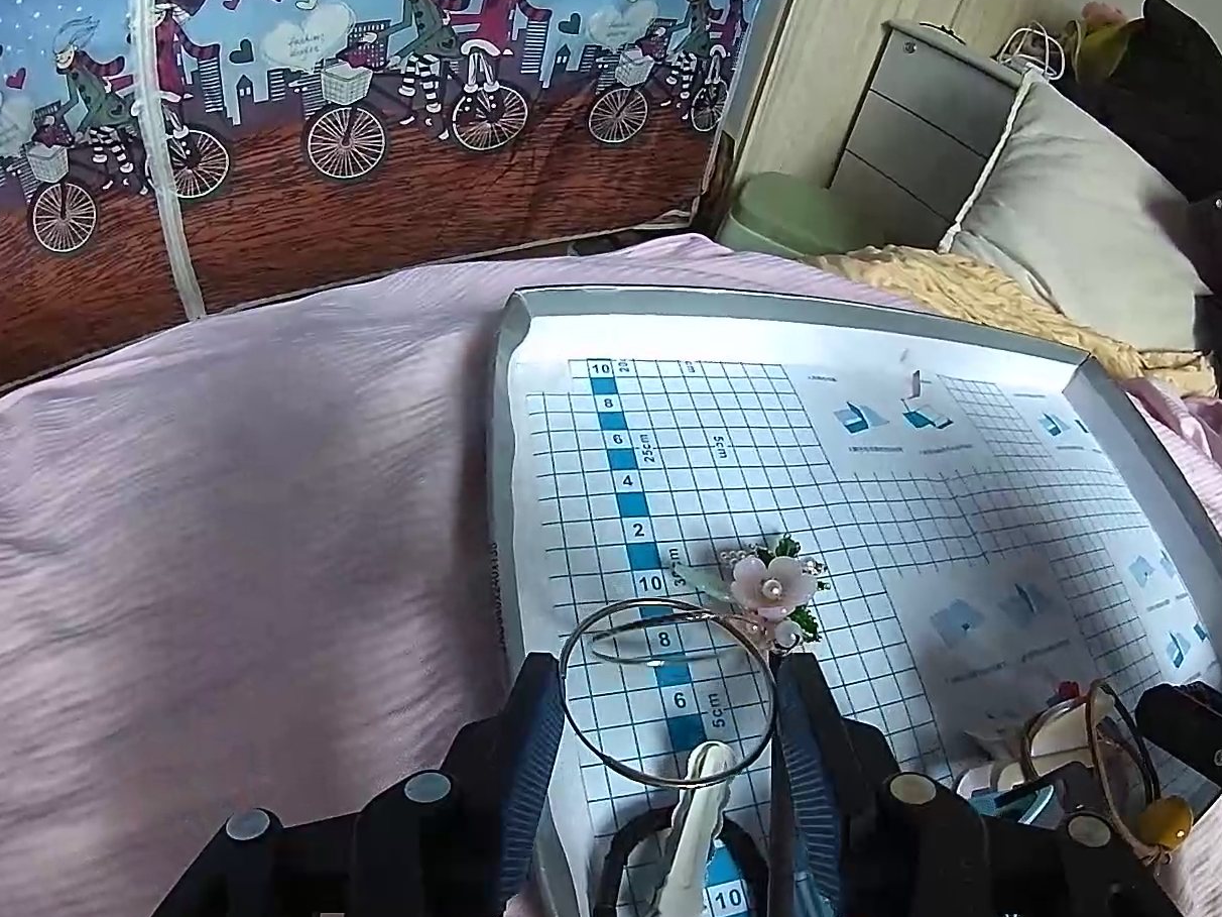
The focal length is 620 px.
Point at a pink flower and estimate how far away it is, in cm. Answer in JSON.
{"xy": [775, 589], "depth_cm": 18.2}
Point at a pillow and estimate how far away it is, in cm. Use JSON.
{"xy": [1067, 207], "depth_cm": 51.2}
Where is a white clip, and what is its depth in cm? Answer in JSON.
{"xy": [698, 817], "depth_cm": 14.4}
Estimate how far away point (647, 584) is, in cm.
19.0
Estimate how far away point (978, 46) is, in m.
0.824
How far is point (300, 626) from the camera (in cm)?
15.0
